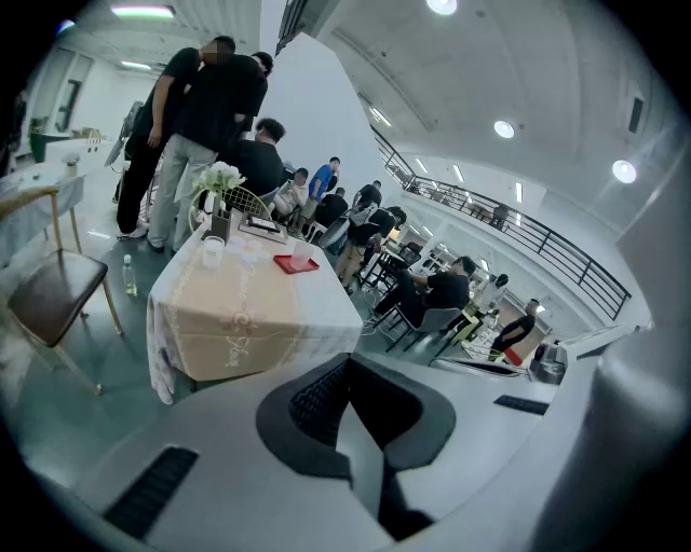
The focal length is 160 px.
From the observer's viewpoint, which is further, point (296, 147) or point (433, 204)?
point (433, 204)

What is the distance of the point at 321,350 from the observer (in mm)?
510

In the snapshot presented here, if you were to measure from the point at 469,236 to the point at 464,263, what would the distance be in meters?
3.604

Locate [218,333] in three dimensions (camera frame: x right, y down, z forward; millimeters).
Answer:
(-299, 138, 311)

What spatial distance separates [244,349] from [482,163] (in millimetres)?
5331

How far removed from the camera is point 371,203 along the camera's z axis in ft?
5.893

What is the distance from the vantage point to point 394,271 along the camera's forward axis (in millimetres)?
2869

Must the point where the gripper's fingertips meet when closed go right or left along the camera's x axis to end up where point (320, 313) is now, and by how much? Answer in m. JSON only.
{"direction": "left", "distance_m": 0.091}

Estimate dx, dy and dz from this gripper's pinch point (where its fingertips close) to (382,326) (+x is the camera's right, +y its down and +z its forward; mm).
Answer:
(442, 583, 1833)

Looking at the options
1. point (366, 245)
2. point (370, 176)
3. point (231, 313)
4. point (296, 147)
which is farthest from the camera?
point (370, 176)

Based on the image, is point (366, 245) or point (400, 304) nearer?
point (400, 304)

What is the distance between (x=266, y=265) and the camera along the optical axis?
541 millimetres

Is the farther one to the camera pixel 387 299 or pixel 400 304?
pixel 387 299

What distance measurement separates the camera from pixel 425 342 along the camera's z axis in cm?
218.5

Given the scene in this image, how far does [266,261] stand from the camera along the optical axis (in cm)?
56.3

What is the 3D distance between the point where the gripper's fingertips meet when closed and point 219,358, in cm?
44.7

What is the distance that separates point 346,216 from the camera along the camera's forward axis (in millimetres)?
1820

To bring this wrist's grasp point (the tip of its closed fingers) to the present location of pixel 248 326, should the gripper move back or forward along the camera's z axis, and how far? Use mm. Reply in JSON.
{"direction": "forward", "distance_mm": 232}

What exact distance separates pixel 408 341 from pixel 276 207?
2.488 m

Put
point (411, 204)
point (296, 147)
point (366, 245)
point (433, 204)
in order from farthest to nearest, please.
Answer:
point (411, 204) → point (433, 204) → point (296, 147) → point (366, 245)

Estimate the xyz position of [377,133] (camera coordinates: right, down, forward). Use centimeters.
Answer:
(94.9, -438.4, 402.1)

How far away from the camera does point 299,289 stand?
541 millimetres

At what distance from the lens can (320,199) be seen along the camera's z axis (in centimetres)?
271.9

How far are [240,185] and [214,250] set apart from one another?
33.77 inches

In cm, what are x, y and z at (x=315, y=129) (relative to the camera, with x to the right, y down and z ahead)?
(-56.8, -270.1, 239.5)

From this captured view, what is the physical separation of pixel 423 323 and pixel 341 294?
3.395 feet

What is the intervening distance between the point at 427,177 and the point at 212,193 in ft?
19.717
